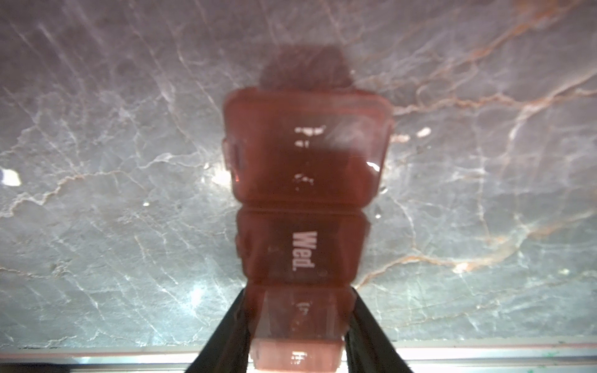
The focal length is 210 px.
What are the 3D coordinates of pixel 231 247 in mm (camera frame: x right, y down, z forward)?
(-29, 28, 96)

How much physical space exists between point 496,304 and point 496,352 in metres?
0.046

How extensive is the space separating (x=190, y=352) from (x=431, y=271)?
151 millimetres

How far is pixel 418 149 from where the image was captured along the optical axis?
7.5 cm

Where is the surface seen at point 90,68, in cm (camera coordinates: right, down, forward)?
(-6.5, -3.3, 6.6)

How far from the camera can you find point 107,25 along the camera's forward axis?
2.42 inches

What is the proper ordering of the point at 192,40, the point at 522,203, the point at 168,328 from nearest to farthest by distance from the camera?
the point at 192,40
the point at 522,203
the point at 168,328

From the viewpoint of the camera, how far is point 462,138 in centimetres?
7.3

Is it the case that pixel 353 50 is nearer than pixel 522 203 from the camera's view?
Yes

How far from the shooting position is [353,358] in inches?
3.15

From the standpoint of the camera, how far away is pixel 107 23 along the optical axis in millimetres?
61

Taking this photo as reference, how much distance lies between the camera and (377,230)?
0.090m

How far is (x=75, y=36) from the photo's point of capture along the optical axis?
0.063 m

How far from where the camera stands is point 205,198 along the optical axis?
0.085 m

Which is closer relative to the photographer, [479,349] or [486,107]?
[486,107]

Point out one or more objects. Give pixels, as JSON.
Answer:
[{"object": "containers", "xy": [303, 155]}]

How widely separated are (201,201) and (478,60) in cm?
10.5

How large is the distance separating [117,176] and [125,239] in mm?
31
